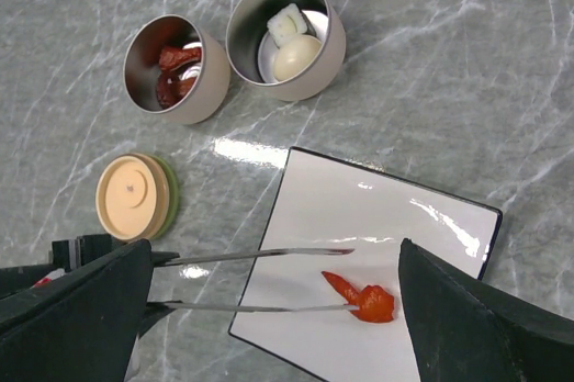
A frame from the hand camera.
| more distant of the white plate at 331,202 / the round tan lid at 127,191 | The round tan lid. |
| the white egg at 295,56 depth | 44.2cm. |
